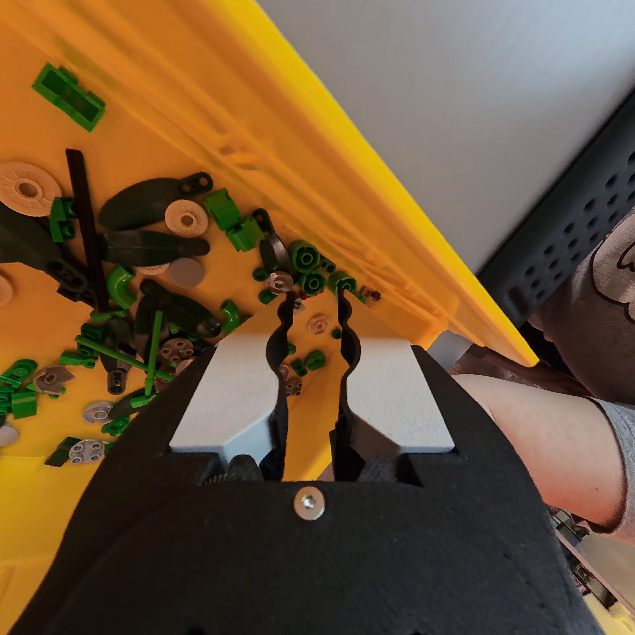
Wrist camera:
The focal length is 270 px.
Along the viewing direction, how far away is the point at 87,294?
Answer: 11.9 centimetres
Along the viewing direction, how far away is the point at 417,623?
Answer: 3.8 centimetres
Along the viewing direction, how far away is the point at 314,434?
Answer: 19.1 centimetres
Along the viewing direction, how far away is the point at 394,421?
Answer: 6.9 centimetres
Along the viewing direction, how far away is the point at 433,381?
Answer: 8.0 centimetres
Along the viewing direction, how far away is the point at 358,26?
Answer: 11.6 centimetres
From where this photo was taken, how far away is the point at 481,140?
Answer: 16.9 centimetres
